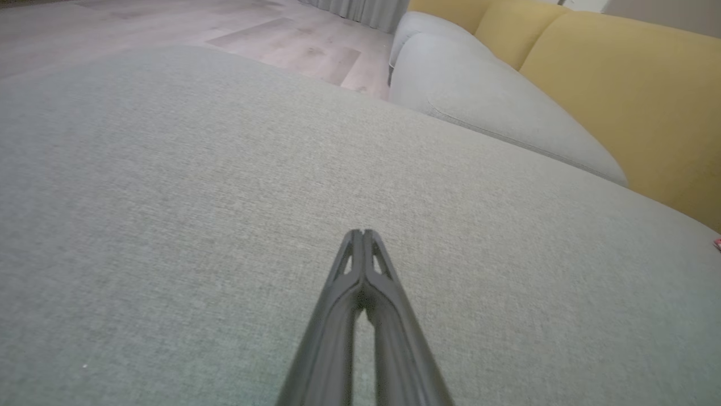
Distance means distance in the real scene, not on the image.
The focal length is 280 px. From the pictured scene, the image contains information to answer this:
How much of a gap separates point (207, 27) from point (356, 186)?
194.7 cm

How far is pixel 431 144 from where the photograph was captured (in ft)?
1.034

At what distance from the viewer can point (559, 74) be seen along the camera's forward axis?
3.671ft

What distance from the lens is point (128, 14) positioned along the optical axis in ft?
4.755

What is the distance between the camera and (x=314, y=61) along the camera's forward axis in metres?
1.704

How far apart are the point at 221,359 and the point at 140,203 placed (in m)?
0.107

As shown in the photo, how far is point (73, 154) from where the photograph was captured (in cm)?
17.7

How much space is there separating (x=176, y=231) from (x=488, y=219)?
0.747ft

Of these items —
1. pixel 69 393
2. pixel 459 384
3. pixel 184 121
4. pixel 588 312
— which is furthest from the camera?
pixel 184 121

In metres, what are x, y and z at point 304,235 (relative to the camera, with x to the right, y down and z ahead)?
(-0.036, 0.021, 0.175)

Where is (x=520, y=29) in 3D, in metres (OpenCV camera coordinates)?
(0.915, -0.994, 1.585)

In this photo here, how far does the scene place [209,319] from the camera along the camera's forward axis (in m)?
0.130

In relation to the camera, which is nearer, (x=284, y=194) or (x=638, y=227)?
(x=284, y=194)

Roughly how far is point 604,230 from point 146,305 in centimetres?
38.4

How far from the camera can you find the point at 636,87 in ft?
2.478

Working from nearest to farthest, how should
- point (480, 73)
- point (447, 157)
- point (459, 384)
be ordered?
point (459, 384)
point (447, 157)
point (480, 73)

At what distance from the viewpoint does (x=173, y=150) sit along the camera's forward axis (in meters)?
0.200

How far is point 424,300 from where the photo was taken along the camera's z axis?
6.48 inches

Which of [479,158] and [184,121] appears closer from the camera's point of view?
[184,121]

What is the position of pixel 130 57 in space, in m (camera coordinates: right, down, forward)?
(-0.266, -0.170, 0.317)

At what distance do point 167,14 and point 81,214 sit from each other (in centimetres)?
208.7

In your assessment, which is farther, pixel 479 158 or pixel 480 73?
pixel 480 73

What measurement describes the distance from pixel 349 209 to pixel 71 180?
0.571 ft
